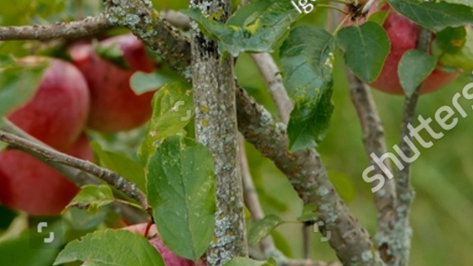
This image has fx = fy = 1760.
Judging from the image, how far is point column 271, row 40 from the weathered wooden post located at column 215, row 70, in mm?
42 mm.

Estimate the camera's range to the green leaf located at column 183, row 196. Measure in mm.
927 mm.

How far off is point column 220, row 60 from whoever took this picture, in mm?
977 mm.

